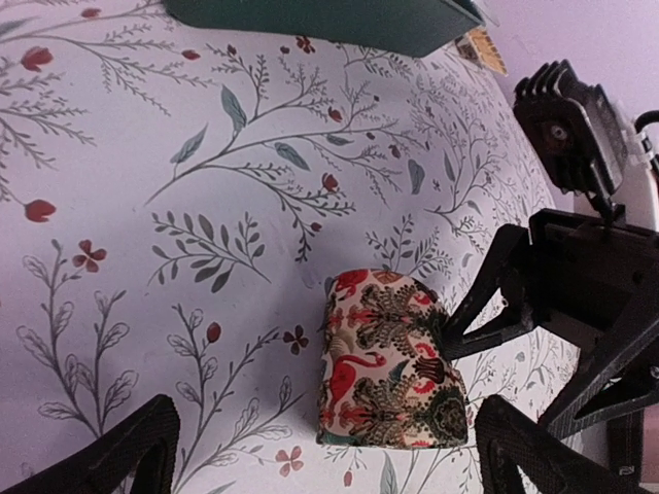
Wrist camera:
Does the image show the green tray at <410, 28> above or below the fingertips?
above

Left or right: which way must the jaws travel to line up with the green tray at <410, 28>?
right

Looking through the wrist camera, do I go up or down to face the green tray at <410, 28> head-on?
up

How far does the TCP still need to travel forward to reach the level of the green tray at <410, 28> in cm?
24.1

